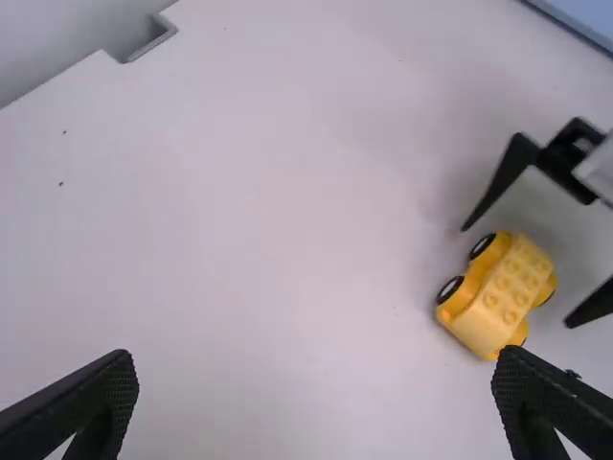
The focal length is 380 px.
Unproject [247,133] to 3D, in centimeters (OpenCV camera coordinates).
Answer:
(-5.8, -8.6, 32.2)

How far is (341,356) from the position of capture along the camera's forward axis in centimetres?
26.4

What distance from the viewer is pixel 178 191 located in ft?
0.966

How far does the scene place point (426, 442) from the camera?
25.1 cm

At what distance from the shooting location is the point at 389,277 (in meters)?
0.290

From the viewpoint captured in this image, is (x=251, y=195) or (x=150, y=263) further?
(x=251, y=195)

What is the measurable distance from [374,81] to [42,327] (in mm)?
337

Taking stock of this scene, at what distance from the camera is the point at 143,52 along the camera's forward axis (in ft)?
1.114

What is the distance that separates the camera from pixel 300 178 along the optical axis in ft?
1.023

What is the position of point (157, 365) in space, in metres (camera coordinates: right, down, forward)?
(-0.105, 0.088, 0.247)

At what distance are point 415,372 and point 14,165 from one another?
0.340 m

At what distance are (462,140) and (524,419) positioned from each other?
1.010 ft

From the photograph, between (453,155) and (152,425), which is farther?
(453,155)

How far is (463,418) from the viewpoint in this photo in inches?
10.19

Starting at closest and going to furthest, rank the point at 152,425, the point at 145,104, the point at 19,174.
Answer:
1. the point at 152,425
2. the point at 19,174
3. the point at 145,104

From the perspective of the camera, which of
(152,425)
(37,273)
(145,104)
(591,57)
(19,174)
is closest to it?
(152,425)

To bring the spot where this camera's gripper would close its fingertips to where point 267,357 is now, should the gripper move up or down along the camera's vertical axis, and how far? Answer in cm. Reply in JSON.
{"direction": "down", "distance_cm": 5.1}

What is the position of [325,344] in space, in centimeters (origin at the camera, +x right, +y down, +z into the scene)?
(0.7, 7.9, 26.6)

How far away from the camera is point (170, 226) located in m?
0.283

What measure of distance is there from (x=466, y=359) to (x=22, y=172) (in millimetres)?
365

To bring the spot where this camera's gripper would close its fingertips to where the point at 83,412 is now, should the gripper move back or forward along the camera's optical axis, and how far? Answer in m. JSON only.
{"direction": "back", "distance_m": 0.021}

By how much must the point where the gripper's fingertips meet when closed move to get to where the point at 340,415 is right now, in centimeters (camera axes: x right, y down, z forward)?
(1.7, 8.8, 15.5)

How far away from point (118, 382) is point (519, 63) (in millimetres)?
461

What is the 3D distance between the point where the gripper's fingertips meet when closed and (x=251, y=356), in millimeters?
175

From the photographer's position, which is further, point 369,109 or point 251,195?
point 369,109

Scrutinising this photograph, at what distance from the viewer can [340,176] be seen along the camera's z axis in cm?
31.7

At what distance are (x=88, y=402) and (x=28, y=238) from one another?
25.3cm
